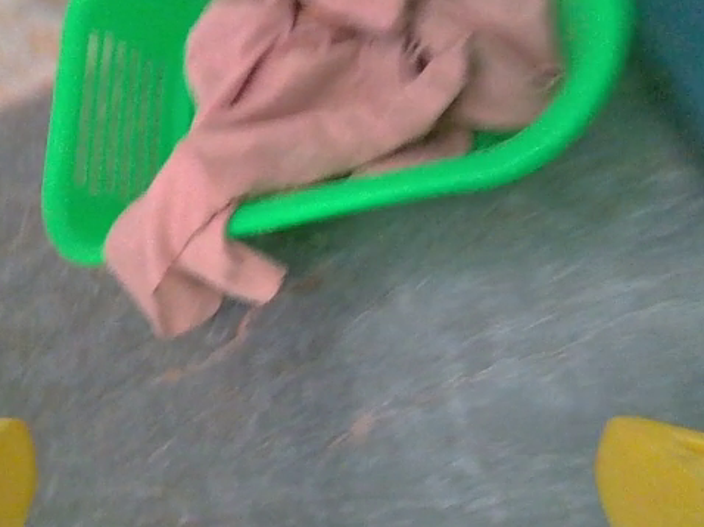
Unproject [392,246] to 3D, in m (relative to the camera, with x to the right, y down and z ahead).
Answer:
(0.025, -0.011, 0.363)

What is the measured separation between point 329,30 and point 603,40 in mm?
191

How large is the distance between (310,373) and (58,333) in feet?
0.92

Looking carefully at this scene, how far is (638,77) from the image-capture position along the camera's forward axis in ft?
1.01

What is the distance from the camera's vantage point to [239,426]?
1.301ft

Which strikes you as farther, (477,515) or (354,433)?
(354,433)

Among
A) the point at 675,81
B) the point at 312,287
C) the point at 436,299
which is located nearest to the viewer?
the point at 675,81

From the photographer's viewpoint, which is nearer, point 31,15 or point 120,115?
point 120,115

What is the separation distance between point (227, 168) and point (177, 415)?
0.713 ft

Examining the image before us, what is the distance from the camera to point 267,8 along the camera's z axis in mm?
376

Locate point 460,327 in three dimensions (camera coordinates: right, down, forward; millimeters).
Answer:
(60, 36, 333)

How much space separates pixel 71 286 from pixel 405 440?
0.35 m

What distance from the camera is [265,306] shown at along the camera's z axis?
403mm

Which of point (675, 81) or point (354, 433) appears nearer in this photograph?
point (675, 81)

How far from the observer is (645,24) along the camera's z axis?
0.27 meters

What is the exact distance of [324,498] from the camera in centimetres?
35.6

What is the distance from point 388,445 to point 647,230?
18.2 cm

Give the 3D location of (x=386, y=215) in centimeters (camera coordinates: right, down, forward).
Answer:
(2.1, -3.1, 36.8)

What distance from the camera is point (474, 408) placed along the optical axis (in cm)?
32.2

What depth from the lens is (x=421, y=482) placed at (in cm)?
32.9

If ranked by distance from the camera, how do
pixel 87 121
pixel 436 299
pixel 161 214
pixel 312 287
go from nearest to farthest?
1. pixel 161 214
2. pixel 436 299
3. pixel 312 287
4. pixel 87 121

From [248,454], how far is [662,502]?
0.34 meters

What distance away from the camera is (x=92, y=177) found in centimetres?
41.5
